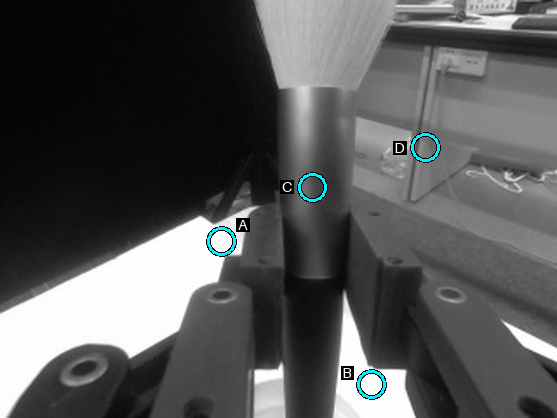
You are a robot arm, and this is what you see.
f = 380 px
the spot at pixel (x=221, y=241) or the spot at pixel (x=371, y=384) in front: the spot at pixel (x=371, y=384)
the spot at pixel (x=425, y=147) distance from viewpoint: 5.4 feet
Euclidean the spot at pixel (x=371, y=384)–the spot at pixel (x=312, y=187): 0.9 feet
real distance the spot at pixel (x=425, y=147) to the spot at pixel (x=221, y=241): 4.6 feet
